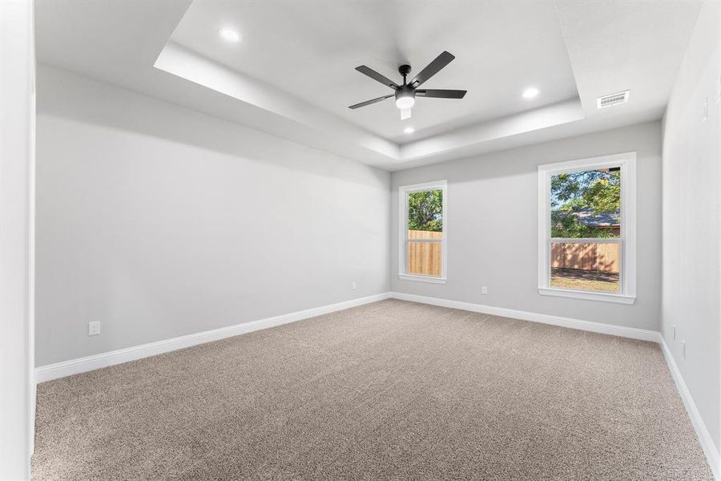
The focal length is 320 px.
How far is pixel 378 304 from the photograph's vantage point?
17.8 ft

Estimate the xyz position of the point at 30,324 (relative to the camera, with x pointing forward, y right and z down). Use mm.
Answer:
(1359, -1408, 358)

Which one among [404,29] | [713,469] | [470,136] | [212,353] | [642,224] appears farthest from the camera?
[470,136]

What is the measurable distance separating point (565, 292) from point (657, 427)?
8.06 ft

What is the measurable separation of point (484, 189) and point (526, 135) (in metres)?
1.01

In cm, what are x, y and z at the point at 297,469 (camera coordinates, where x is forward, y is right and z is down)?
(155, -31, 111)

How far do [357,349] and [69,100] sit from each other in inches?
131

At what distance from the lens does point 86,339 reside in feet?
8.75

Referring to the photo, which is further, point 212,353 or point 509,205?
point 509,205

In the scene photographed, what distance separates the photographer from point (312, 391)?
2.33 meters

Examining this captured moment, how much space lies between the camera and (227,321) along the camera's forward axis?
142 inches

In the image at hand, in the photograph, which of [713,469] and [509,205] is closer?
[713,469]

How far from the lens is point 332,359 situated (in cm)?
295

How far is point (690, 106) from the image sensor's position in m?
2.14

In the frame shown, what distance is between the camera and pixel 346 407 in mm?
2107

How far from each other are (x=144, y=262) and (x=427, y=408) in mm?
2781

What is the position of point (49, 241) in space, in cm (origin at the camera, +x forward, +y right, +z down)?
(251, -245, 1)

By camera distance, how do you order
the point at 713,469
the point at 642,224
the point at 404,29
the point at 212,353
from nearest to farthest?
the point at 713,469 < the point at 404,29 < the point at 212,353 < the point at 642,224

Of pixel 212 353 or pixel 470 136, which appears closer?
pixel 212 353

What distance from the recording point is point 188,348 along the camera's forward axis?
10.6 feet

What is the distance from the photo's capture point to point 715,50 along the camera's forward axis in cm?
164

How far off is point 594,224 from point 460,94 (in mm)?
2573

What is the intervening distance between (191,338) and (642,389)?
3.97 metres
